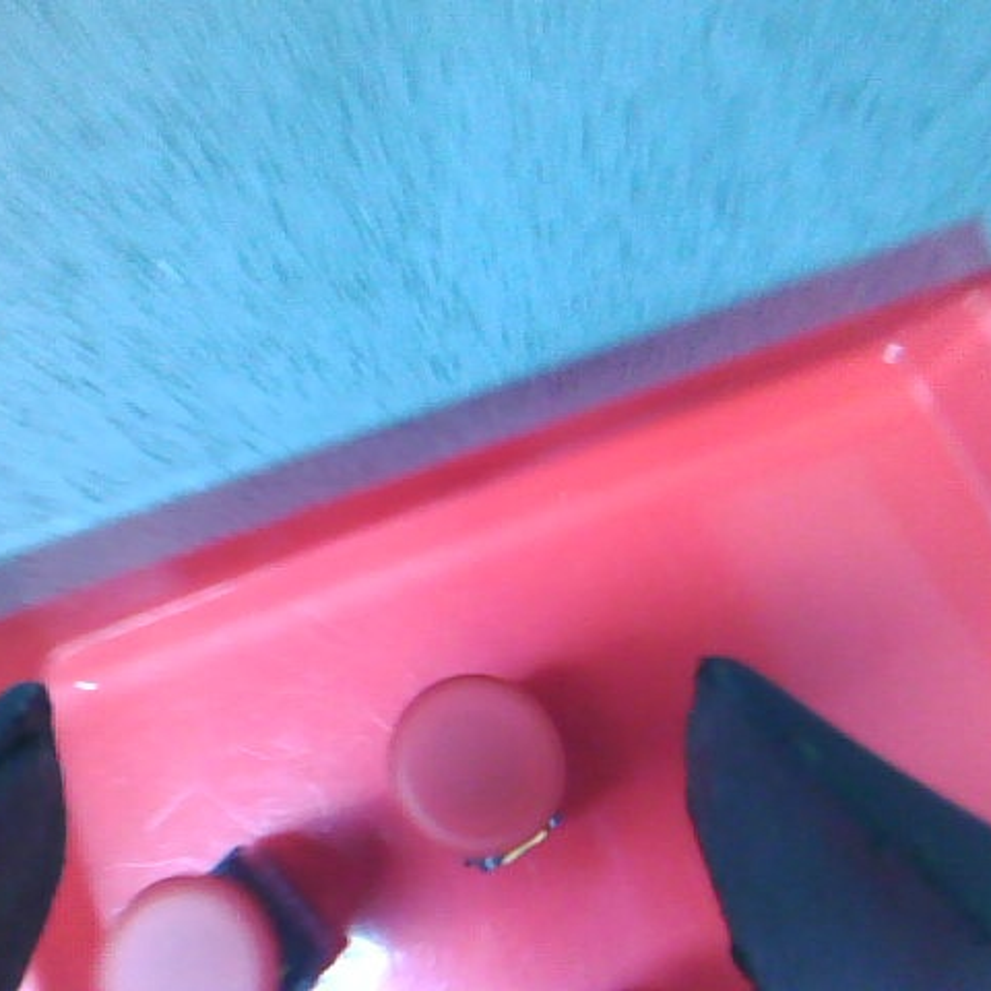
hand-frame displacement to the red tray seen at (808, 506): 5.0 inches right / 1.8 inches down / 7.2 inches forward
